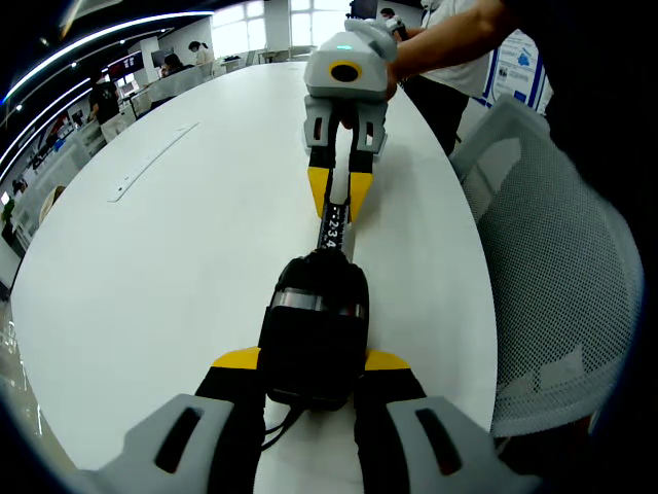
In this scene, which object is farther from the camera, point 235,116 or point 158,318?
point 235,116

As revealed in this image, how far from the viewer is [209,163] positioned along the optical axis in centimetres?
30.0

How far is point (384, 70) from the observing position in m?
0.141

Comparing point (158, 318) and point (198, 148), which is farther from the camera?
point (198, 148)

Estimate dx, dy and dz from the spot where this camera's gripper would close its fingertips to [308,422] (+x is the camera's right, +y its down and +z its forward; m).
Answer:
(-0.011, 0.063, 0.004)

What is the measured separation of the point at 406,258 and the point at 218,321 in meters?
0.182

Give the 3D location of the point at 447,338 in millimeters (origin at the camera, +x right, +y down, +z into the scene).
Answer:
(112, 76, 154)

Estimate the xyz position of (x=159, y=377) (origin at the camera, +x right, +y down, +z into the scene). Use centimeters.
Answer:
(-13.7, 10.9, 12.6)

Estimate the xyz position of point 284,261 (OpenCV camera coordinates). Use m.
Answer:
(-0.032, 0.010, 0.198)

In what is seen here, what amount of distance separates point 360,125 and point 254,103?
1.553 feet

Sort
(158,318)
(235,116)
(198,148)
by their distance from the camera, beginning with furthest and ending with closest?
1. (235,116)
2. (198,148)
3. (158,318)

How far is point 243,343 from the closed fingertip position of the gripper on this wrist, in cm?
7.5

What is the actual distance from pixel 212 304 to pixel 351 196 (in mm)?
157

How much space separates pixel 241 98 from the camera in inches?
21.27

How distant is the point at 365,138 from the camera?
18.7cm

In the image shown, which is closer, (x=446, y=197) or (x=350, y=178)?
(x=350, y=178)

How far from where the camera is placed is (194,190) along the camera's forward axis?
0.259 metres

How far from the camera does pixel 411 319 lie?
0.546ft

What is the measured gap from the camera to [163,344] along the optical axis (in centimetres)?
14.4

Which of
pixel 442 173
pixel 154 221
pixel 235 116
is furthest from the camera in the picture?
pixel 235 116

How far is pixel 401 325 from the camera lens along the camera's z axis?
163mm

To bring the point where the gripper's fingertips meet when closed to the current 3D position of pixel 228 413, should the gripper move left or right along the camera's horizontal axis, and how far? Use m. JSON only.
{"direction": "left", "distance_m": 0.034}

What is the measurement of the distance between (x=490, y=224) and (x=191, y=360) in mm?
434

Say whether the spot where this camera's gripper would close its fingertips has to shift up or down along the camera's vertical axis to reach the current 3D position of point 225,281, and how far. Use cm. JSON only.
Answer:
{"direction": "up", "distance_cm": 3.1}

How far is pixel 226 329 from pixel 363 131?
218mm

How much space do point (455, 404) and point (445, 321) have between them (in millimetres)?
78

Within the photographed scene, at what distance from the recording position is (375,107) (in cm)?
18.1
